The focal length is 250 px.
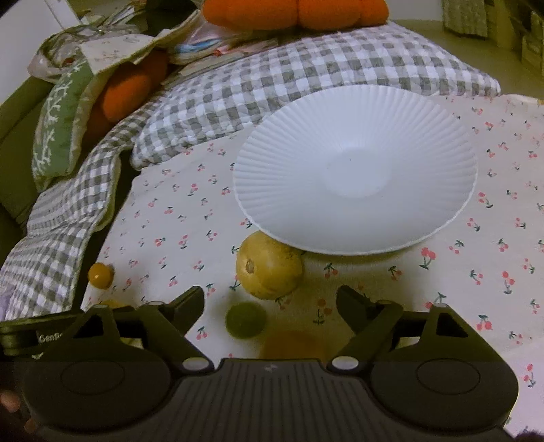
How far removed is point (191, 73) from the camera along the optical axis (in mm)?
413

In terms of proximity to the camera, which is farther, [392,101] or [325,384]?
[392,101]

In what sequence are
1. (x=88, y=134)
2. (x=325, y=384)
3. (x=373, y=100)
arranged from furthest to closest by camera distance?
(x=88, y=134), (x=373, y=100), (x=325, y=384)

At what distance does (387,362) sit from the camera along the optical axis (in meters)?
0.05

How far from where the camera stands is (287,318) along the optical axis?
174 millimetres

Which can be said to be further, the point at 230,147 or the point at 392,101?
the point at 230,147

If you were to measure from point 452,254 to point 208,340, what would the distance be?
19.9 centimetres

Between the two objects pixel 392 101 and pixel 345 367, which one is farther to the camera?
pixel 392 101

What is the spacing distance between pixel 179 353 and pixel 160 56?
66.1 cm

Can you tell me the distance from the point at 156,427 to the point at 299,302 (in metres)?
0.15

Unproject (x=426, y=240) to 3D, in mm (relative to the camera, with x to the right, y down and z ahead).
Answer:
(117, 7, 164)

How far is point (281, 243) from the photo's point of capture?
16.4 cm

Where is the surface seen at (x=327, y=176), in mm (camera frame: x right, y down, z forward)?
(53, -50, 225)

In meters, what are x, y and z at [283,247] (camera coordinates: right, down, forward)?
(0.009, 0.010, 0.164)

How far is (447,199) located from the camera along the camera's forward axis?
0.453 ft

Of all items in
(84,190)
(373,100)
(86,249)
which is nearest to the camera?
(373,100)

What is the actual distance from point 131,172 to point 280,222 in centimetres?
34.9

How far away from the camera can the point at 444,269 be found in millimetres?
148

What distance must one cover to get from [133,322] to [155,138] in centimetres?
35.2

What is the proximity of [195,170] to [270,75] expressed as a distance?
166mm

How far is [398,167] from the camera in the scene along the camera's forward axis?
198 mm

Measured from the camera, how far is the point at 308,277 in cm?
18.6

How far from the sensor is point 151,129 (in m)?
0.35
